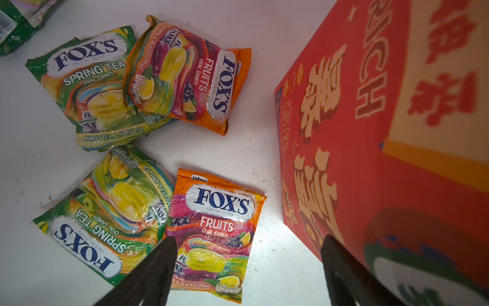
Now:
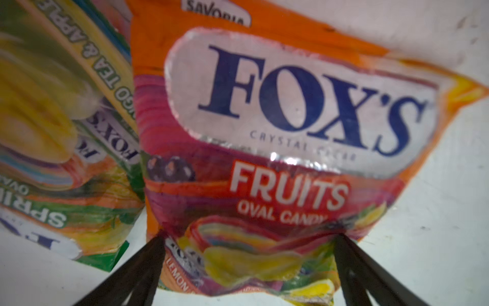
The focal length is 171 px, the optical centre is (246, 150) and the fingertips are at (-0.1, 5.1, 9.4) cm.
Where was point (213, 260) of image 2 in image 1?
[191, 254]
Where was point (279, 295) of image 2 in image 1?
[215, 285]
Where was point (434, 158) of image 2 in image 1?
[262, 217]
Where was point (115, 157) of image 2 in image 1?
[157, 219]
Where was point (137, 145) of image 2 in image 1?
[167, 215]
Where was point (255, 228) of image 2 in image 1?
[207, 238]
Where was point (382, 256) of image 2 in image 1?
[261, 267]
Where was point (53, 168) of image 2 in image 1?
[133, 223]
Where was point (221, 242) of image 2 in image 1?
[195, 246]
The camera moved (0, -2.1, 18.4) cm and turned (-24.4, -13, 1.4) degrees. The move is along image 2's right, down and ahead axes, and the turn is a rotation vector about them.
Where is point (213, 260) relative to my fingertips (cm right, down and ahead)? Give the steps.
Match in image 1: (191, 254)
Lens distortion: small, but non-square pixels can throw off triangulation
Estimated depth ≈ 7.9 cm
Right of the camera ≈ -1.5 cm
Down from the camera ≈ 4.7 cm
From the fingertips = (right, down, depth) - fingertips = (-1.5, 4.7, 7.9) - (-0.1, 5.1, 9.4) = (-1.4, -0.4, -1.5) cm
Would closing now pinch that exact spot? yes
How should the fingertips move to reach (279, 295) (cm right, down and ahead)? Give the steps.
Match in image 1: (215, 285)
Lens distortion: small
With the camera's turn undone = (215, 285) rotated by (24.4, 13, -1.4) degrees = (259, 191)
Parallax in y = 191 - 295 = -104 px
Pixels from centre = 191 - 150 = 41 px
Depth = (focal length * move down - pixels from centre * move ahead) / parallax = (171 * (-2.1) - 41 * 18.4) / (-104) = (-359.1 - 754.4) / (-104) = -1113.5 / (-104) = 10.7 cm
Right of the camera ≈ 2.1 cm
Down from the camera ≈ 8.5 cm
From the fingertips = (right, down, depth) - fingertips = (2.1, 8.5, 10.7) - (-0.1, 5.1, 9.4) = (2.2, 3.4, 1.3) cm
Would closing now pinch that exact spot? no
